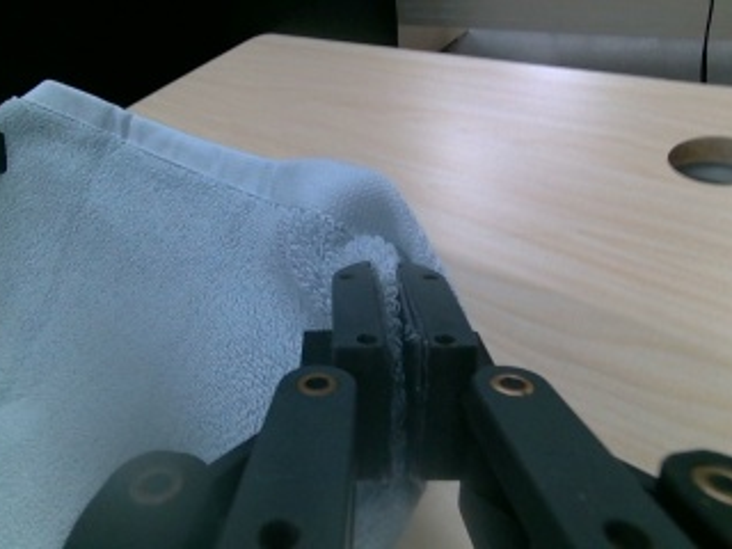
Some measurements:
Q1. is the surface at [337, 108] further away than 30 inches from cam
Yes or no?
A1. No

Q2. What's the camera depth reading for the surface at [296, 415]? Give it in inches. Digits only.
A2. 2.5

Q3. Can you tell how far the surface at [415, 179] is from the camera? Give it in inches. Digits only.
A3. 13.7

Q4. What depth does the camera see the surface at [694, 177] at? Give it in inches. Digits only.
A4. 11.6

